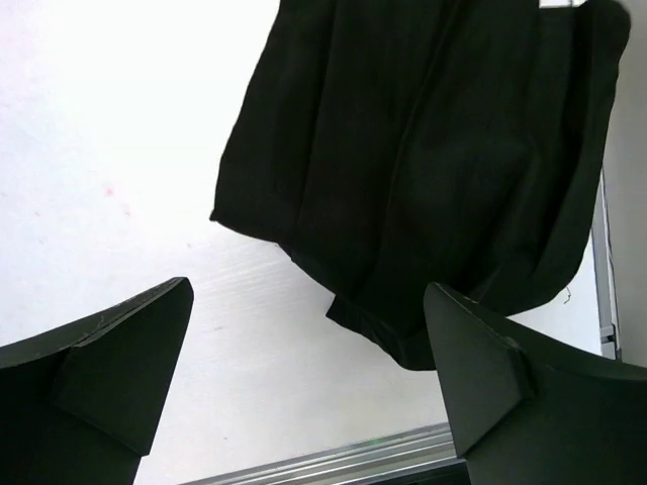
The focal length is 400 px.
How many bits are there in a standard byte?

There are eight bits in a standard byte.

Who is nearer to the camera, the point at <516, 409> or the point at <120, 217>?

point at <516, 409>

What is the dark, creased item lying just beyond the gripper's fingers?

It is a piece of black cloth.

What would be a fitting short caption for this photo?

Gripper reaching toward rumpled black fabric

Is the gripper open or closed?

It is open.

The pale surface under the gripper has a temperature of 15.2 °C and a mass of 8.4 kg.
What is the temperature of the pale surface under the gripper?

The pale surface has a temperature of 15.2 °C.

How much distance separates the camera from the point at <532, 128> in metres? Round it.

0.31

